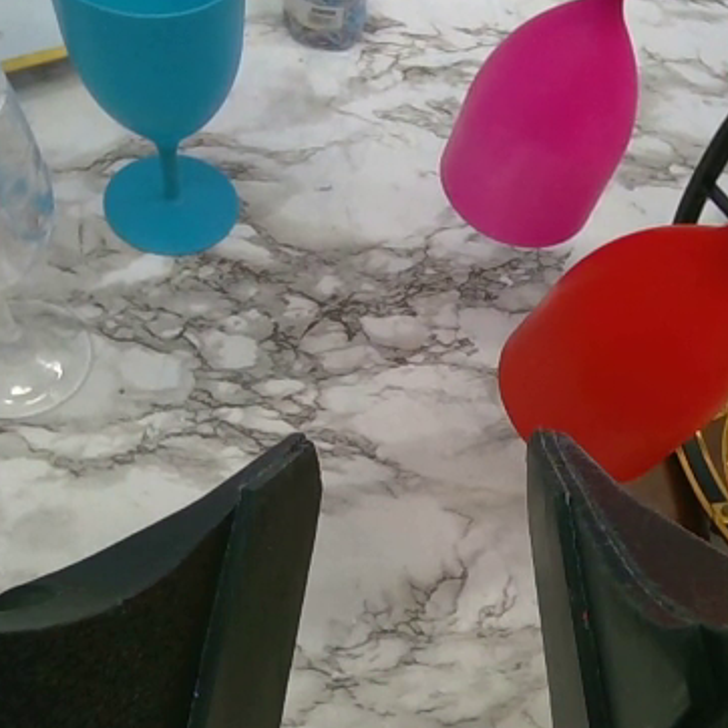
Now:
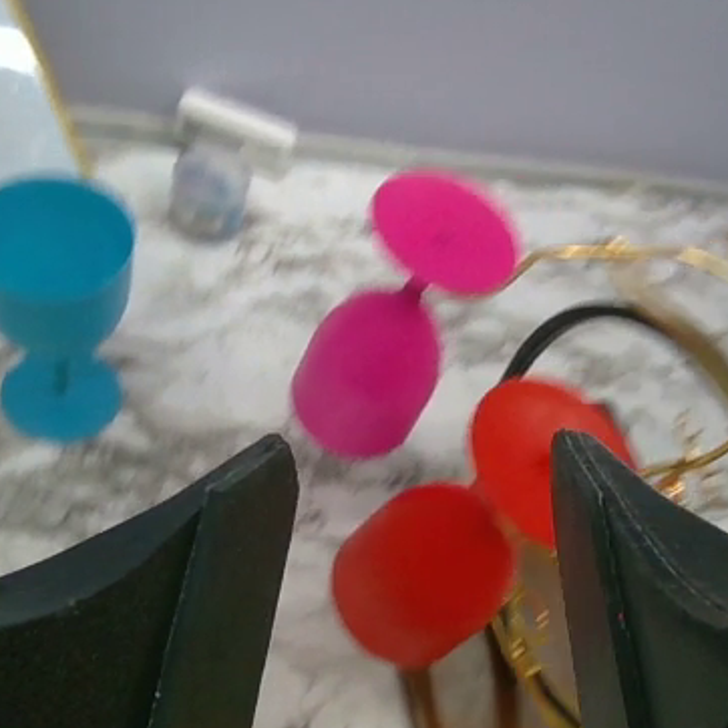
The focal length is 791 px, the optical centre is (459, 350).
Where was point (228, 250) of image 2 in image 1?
[350, 57]
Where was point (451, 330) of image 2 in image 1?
hidden
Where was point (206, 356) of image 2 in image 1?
[331, 167]
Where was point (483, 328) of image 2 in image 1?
[648, 147]
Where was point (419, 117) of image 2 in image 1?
out of view
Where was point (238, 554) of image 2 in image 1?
on the gripper
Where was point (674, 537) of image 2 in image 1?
on the gripper
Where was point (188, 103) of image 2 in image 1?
out of view
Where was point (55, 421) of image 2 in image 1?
[165, 231]
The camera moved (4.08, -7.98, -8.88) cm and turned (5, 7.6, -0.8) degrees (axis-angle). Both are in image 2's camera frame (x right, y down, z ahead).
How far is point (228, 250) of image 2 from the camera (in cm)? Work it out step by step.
Match in image 1: (350, 57)
Lens distortion: small
With the camera's turn undone = (350, 57) rotated by (-5, -7.6, 0.8) degrees = (249, 124)
Parallax in y = 124 - 250 = -126 px
Pixels from centre = 124 - 350 = -226 px
Depth = (focal length * move down - pixels from centre * move ahead) / parallax = (791 * (-7.98) - (-226) * (-8.88)) / (-126) = (-6312.18 - 2006.88) / (-126) = -8319.06 / (-126) = 66.0 cm
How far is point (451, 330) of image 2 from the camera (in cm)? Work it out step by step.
Match in image 1: hidden, so can't triangulate
Depth ≈ 69.4 cm
